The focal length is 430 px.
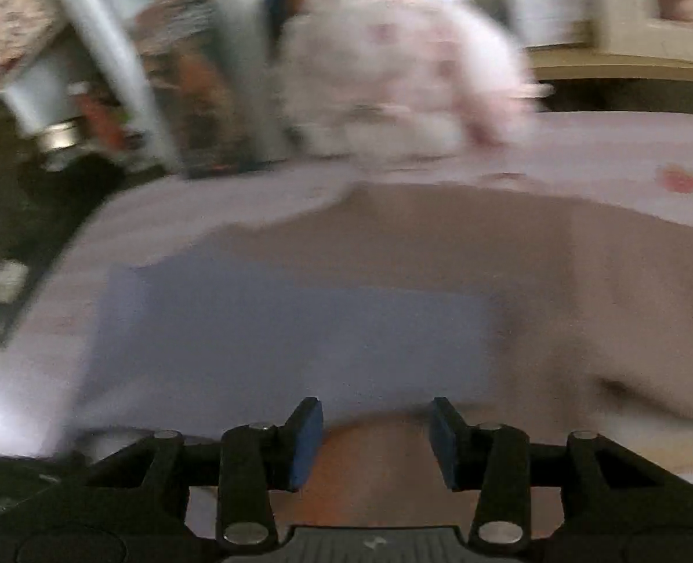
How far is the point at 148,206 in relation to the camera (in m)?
0.524

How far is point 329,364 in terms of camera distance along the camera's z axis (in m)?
0.235

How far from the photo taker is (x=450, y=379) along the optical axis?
20.5 cm

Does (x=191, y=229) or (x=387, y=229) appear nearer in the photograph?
(x=387, y=229)

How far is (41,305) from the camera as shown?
18.79 inches

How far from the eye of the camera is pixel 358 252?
291mm

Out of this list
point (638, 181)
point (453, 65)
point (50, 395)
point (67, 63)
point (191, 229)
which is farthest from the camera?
point (67, 63)

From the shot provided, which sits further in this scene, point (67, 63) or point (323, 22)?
point (67, 63)

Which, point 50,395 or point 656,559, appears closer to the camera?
point 656,559

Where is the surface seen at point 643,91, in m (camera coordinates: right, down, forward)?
(0.288, -0.193, 0.322)

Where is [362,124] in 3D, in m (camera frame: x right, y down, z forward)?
(0.013, -0.134, 0.353)

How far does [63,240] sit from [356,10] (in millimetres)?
547

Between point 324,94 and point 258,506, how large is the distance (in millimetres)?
357

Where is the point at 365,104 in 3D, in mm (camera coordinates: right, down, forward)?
(14, -147, 339)

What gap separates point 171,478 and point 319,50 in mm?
344

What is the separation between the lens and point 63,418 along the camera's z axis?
1.006 ft

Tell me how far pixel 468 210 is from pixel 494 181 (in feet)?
0.172

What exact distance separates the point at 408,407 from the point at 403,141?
0.229 m

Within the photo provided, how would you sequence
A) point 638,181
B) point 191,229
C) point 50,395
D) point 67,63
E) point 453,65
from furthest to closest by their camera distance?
1. point 67,63
2. point 191,229
3. point 50,395
4. point 453,65
5. point 638,181

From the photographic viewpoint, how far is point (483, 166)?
1.074 ft

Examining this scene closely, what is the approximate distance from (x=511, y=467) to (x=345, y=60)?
325mm

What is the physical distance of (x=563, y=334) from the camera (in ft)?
0.646

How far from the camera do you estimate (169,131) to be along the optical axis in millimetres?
490
